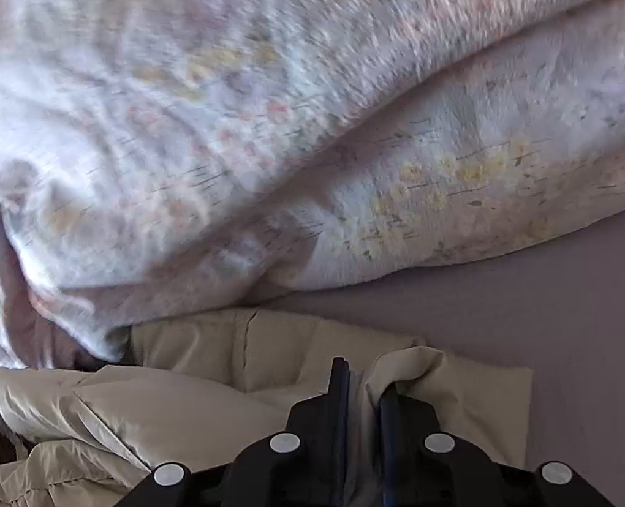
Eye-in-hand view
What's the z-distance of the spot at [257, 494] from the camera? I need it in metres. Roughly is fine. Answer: About 0.06 m
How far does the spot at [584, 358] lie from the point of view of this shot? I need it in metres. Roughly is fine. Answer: About 0.16 m
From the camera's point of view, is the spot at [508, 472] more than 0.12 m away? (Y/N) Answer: N
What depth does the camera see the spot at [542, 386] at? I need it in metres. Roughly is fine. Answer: About 0.16 m
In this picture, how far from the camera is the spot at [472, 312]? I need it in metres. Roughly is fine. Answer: About 0.20 m
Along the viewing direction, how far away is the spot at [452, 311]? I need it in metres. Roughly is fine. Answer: About 0.20 m
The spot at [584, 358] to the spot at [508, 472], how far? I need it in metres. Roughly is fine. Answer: About 0.14 m
